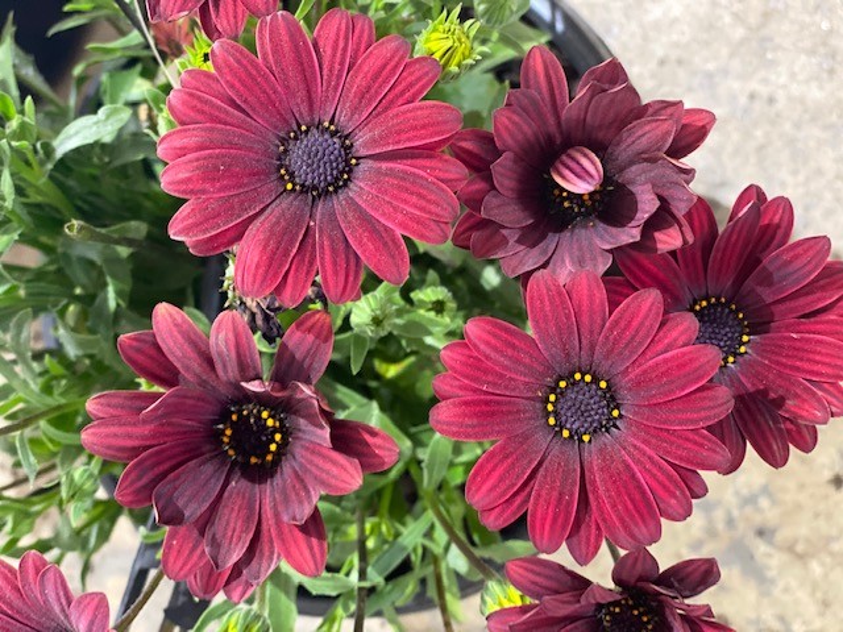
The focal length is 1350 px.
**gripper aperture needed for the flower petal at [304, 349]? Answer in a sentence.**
The width of the flower petal at [304, 349] is 0.010 m.

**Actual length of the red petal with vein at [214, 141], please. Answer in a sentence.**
At full length, the red petal with vein at [214, 141] measures close to 0.022 m.

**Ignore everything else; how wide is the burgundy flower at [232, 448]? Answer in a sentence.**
For the burgundy flower at [232, 448], the width is 0.057 m.

